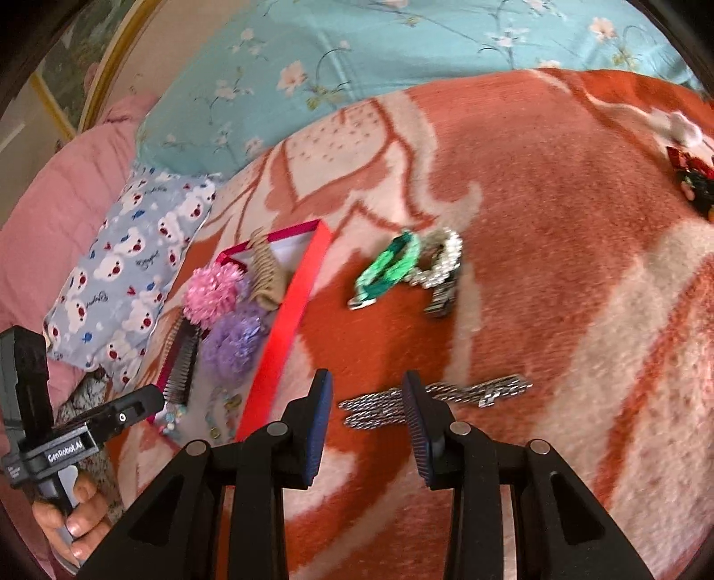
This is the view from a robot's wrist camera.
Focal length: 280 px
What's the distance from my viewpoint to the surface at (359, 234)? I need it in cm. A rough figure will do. 30 cm
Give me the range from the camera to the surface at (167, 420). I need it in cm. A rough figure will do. 26 cm
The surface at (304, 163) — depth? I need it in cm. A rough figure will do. 42 cm
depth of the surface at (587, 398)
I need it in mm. 105 mm
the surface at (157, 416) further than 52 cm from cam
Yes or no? No
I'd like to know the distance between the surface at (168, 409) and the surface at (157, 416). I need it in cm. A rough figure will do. 4 cm
